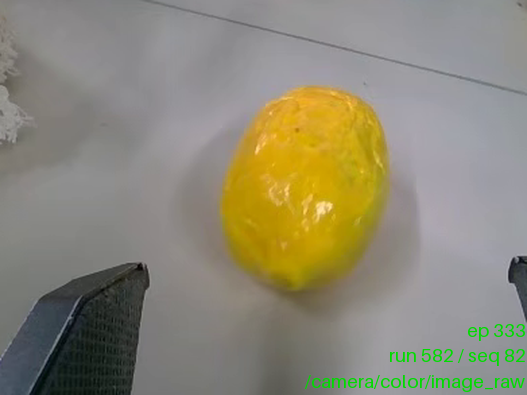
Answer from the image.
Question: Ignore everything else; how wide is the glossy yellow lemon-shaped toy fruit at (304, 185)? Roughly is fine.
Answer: ~0.05 m

